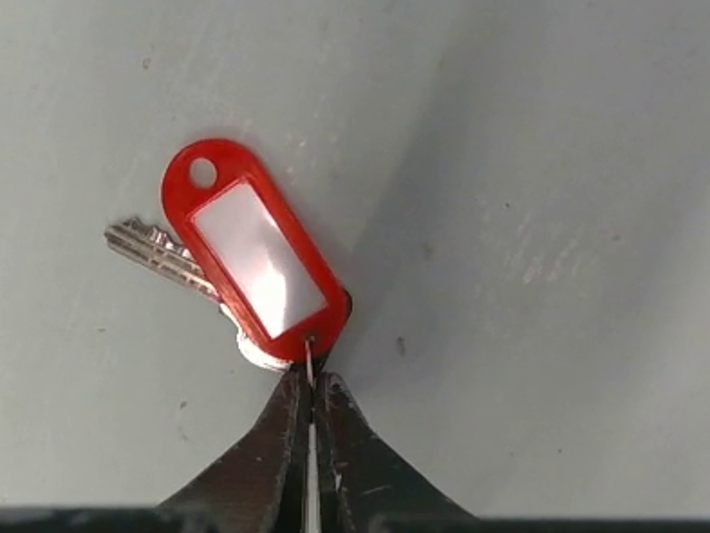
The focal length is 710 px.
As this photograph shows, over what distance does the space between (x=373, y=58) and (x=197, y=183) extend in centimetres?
4.2

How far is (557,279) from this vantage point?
0.142 meters

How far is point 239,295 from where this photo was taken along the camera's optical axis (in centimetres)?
14.5

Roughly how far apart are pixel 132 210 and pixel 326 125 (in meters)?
0.043

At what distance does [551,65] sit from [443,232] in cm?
3.6

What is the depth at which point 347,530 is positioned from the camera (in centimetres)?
7.0

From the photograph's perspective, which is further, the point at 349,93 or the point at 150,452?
the point at 150,452

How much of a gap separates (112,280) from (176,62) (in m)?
0.047

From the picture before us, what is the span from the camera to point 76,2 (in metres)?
0.136

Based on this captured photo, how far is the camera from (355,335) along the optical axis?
0.485 ft

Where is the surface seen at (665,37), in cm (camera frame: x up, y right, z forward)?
(4.1, 5.6, 13.2)

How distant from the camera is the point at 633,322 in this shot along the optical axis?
0.144m

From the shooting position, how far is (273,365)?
0.150 m

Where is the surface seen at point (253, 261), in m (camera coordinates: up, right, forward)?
(0.001, -0.021, 0.143)

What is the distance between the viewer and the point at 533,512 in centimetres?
15.5

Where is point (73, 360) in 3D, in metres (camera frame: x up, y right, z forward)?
(-0.021, -0.063, 0.153)

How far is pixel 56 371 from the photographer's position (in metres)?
0.154

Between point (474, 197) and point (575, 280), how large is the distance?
26mm

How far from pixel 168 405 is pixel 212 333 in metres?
0.020
